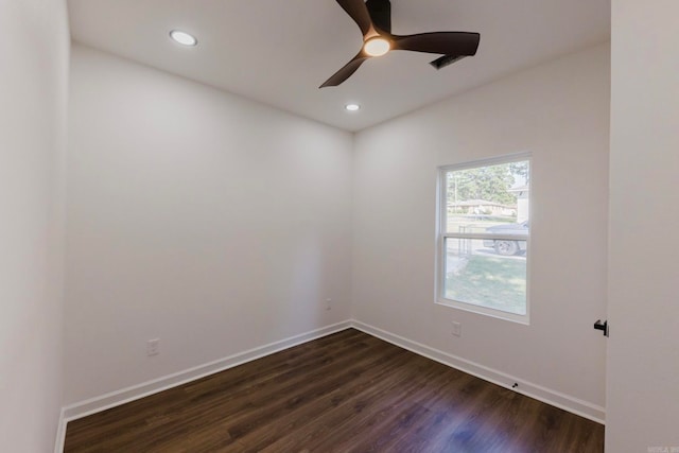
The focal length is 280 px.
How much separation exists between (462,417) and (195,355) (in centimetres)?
230

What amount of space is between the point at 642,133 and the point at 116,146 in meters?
3.06

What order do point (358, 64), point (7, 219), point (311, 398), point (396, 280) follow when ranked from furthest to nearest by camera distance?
point (396, 280), point (311, 398), point (358, 64), point (7, 219)

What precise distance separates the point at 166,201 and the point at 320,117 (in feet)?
6.43

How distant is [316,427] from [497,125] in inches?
113

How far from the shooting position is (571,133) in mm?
2186

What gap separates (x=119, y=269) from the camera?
2234mm

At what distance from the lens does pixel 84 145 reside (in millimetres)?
2084

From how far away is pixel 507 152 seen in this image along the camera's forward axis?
2520 millimetres

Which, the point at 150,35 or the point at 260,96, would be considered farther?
the point at 260,96

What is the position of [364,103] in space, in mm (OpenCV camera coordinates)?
(268, -1325, 3066)

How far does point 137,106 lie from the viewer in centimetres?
231

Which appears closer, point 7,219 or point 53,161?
point 7,219

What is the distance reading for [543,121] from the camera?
2.32 m

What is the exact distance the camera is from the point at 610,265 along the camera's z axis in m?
1.07

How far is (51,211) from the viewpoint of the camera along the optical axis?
139cm

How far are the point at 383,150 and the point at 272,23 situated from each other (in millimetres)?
2018

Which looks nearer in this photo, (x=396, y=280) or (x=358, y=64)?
(x=358, y=64)

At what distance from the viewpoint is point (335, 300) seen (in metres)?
3.80

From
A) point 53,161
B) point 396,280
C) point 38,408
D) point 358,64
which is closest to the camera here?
point 38,408

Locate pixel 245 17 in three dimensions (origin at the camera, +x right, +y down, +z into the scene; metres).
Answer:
(-0.61, -1.35, 1.84)

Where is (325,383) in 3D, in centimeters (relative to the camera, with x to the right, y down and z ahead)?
(-13, 141, 256)

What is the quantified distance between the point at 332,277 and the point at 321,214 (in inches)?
33.1
